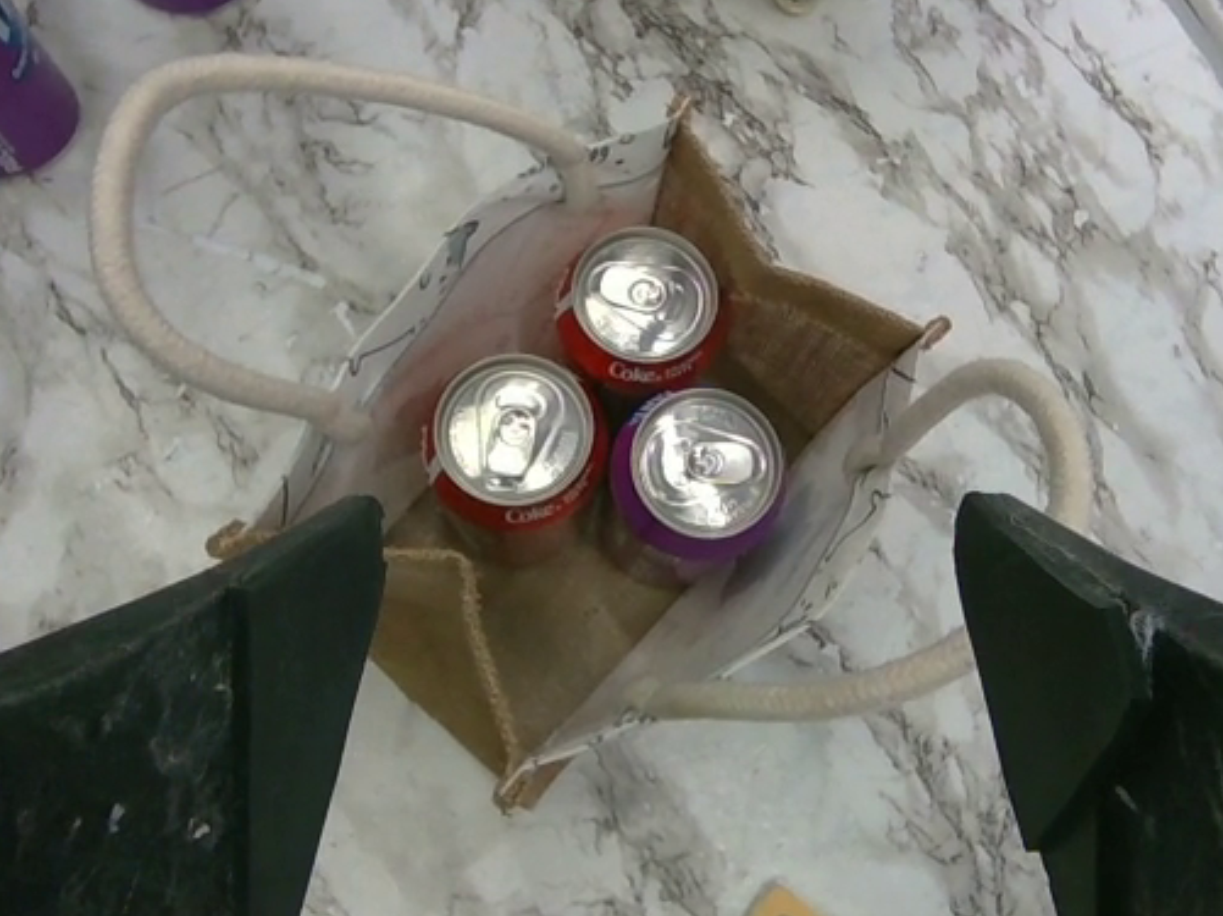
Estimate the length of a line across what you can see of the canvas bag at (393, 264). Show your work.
True size: about 23.5 cm
Edges: (171, 63), (800, 632)
Size in pixels = sqrt((800 - 171)^2 + (632 - 63)^2) = 848 px
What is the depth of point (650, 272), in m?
0.356
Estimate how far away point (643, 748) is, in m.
0.416
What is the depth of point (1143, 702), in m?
0.088
